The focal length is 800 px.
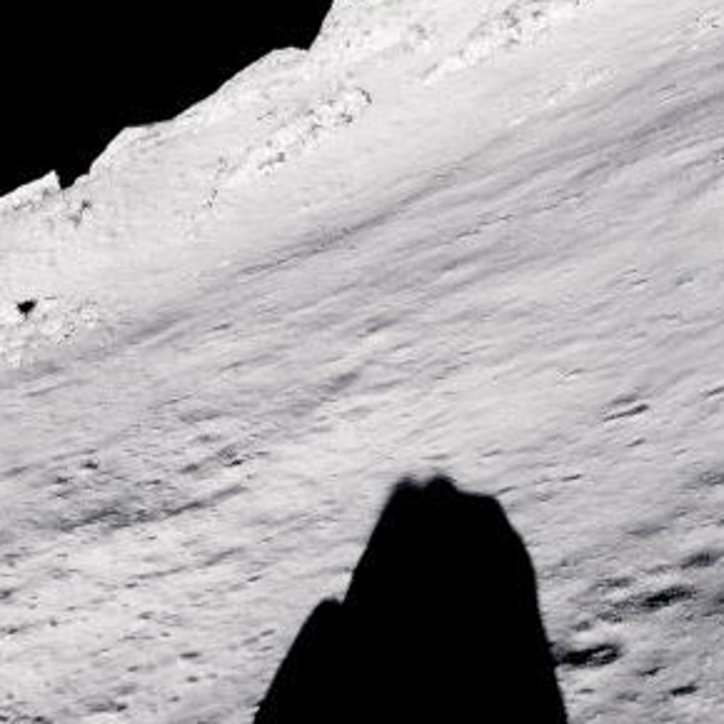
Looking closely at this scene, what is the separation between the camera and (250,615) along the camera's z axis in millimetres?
15071

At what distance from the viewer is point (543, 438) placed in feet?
52.1

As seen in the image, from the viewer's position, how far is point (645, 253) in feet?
68.8

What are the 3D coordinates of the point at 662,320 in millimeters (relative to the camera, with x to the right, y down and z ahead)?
(6495, -836, 17502)

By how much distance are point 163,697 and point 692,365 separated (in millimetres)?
11538

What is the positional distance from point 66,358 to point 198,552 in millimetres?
26081

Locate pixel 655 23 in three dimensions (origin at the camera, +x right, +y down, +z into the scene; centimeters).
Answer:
(1778, -2028, 5112)

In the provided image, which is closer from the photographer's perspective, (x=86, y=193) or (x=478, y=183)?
(x=478, y=183)

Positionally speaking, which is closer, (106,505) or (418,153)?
(106,505)

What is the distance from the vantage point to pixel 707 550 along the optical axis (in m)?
10.8

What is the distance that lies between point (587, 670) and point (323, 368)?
15972 millimetres

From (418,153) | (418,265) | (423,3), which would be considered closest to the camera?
(418,265)

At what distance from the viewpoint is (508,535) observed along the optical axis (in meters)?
13.5

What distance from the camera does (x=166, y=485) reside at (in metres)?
22.2

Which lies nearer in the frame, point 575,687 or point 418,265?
point 575,687

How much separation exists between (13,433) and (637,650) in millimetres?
28455

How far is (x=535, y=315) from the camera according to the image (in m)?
21.2

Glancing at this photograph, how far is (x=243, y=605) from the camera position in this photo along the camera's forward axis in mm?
15501

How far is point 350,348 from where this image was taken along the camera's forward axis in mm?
25327

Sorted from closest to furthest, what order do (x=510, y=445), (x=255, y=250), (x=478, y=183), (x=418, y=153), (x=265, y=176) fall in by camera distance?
(x=510, y=445) < (x=478, y=183) < (x=255, y=250) < (x=418, y=153) < (x=265, y=176)

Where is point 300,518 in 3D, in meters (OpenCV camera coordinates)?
(-1.39, 3.56, 17.77)

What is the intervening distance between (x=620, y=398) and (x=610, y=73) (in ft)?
123

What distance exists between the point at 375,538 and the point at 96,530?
934 cm
